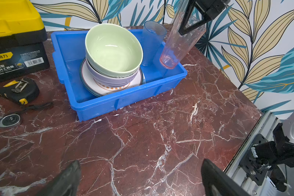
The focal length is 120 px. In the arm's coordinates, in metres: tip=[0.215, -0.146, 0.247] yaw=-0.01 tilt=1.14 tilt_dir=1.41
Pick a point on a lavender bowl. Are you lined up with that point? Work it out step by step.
Lavender bowl: at (115, 80)
Where the gripper would land, going straight down: (107, 185)
Offset right in the picture ≈ -0.020 m, ignoring height (the point only appears right of the landing spot because of the viewpoint)
Offset up in the picture ≈ 0.208 m
Picture right, in the arm's axes = (cos(yaw), sin(yaw)) = (cos(-0.01), sin(-0.01)) = (1.000, -0.010)
Picture up, in the arm's axes = (-sin(yaw), cos(yaw)) = (0.010, 1.000)
Move = offset right × picture right + offset up × picture up = -0.020 × (1.000, -0.010) + 0.208 × (0.010, 1.000) = (-0.018, 0.208) m
New position = tip + move = (0.215, -0.146) + (-0.018, 0.208) = (0.197, 0.062) m
Distance to move = √((-0.018)² + 0.208²) = 0.209 m
Lined up (within 0.02 m)? 0.209 ≥ 0.02, so no
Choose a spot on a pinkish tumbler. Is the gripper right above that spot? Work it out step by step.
Pinkish tumbler: at (178, 47)
Where the gripper would land, going straight down: (107, 185)
Offset right in the picture ≈ 0.134 m
Offset up in the picture ≈ 0.291 m
Picture right, in the arm's axes = (cos(yaw), sin(yaw)) = (cos(-0.01), sin(-0.01)) = (1.000, -0.010)
Picture up, in the arm's axes = (-sin(yaw), cos(yaw)) = (0.010, 1.000)
Move = offset right × picture right + offset up × picture up = 0.134 × (1.000, -0.010) + 0.291 × (0.010, 1.000) = (0.137, 0.290) m
New position = tip + move = (0.215, -0.146) + (0.137, 0.290) = (0.352, 0.144) m
Distance to move = √(0.137² + 0.290²) = 0.321 m
Lined up (within 0.02 m)? 0.321 ≥ 0.02, so no
